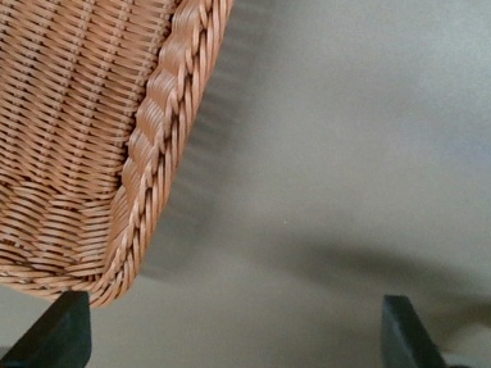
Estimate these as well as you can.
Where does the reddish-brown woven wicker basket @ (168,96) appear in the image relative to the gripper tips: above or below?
above
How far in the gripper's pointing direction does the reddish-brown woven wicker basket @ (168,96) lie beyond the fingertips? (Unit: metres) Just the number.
0.085
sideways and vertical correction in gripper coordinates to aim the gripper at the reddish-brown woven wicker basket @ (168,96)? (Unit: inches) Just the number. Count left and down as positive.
[+1.5, -2.9]
